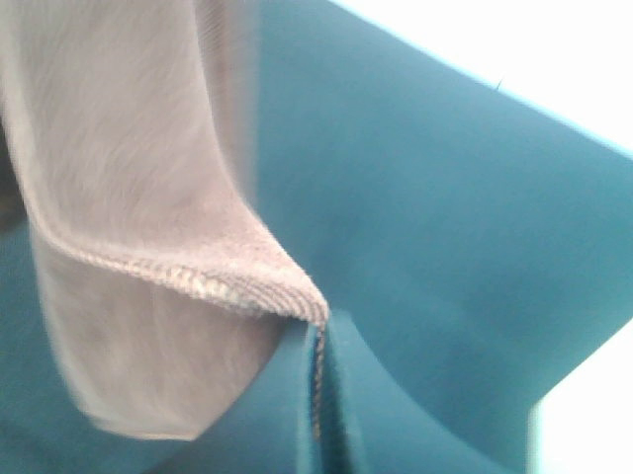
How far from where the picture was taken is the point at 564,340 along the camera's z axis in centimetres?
53.4

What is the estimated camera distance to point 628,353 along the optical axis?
1.805 feet

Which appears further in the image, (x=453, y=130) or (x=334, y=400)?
(x=453, y=130)

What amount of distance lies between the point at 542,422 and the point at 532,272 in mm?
187

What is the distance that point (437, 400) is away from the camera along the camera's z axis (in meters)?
0.446

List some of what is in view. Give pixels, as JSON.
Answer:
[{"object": "towel", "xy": [138, 197]}]

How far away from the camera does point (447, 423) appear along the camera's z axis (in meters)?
0.432

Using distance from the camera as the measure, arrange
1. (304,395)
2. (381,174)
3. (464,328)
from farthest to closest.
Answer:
(381,174) → (464,328) → (304,395)

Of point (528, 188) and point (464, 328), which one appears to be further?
point (528, 188)

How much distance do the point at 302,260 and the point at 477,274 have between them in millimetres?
209

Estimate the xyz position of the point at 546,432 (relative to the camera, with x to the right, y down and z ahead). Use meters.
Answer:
(0.209, 0.193, 0.455)

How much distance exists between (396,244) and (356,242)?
4.9 centimetres

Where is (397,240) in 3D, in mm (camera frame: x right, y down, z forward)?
(91, 23, 561)

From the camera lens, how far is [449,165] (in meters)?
0.687

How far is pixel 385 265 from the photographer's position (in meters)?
0.532

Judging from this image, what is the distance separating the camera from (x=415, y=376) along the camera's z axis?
0.455 m

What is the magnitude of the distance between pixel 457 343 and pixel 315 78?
1.403 ft

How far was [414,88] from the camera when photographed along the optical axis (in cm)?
79.3
